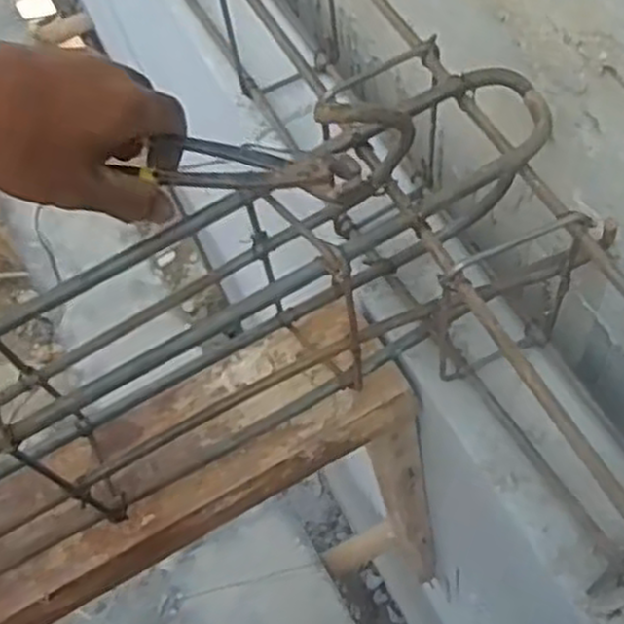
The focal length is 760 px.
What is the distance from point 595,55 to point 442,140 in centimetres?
24.1

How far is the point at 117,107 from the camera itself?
40.3cm

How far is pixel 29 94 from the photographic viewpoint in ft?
1.19

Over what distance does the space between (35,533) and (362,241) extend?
0.31 metres

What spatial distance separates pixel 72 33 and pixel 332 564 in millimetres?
1918

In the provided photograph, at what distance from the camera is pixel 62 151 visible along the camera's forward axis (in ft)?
1.24

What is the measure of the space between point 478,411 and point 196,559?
1.20 metres

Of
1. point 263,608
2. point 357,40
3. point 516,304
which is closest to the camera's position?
point 516,304

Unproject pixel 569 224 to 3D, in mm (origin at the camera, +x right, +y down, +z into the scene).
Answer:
(147, -49, 429)

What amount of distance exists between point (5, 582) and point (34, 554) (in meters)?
0.03

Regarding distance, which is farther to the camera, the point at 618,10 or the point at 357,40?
the point at 357,40

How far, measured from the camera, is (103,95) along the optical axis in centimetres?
39.7

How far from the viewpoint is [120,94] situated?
40.6 centimetres

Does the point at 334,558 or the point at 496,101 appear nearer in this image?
the point at 496,101

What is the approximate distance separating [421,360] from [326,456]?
101mm

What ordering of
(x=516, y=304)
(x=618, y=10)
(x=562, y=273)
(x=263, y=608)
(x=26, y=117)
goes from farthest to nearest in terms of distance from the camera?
(x=263, y=608) → (x=516, y=304) → (x=562, y=273) → (x=618, y=10) → (x=26, y=117)

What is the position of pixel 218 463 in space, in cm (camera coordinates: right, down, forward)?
(-6.5, 10.9, 53.8)

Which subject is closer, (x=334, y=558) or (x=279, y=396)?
(x=279, y=396)

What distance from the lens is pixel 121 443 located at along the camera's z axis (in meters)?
0.57

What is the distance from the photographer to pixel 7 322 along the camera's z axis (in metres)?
0.46

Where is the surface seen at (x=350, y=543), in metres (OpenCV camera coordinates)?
(0.084, 0.505, 1.602)

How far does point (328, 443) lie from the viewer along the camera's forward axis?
22.04 inches

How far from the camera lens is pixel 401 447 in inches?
25.98
